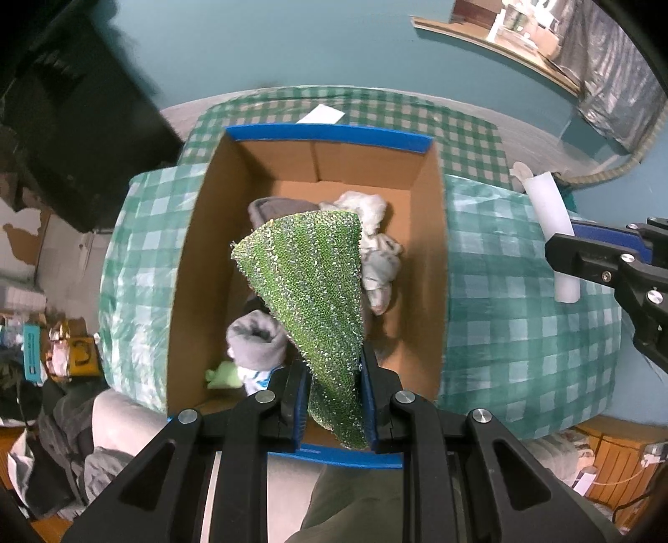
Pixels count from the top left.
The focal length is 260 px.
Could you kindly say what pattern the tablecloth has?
Green and white checks
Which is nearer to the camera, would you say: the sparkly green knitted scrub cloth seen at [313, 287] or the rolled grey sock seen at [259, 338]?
the sparkly green knitted scrub cloth
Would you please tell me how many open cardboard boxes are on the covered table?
There is one open cardboard box on the table.
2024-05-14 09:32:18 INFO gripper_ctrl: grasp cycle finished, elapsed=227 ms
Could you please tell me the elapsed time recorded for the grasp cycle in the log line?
227 ms
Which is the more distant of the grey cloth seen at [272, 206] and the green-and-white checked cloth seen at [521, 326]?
the green-and-white checked cloth
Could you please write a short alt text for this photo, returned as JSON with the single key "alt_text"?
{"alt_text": "A black gripper holds a sparkly green cloth above a cardboard container of soft fabric items on a table."}
